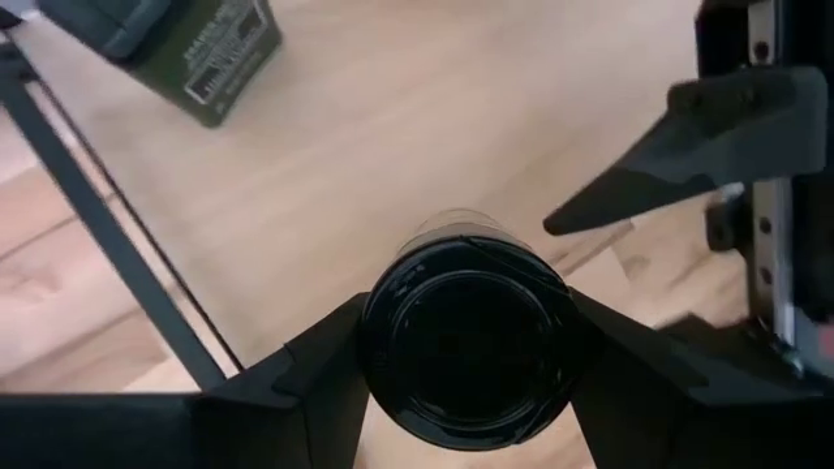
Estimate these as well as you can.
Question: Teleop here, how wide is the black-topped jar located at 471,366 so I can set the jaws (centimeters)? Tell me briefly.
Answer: Something like 4.3 cm.

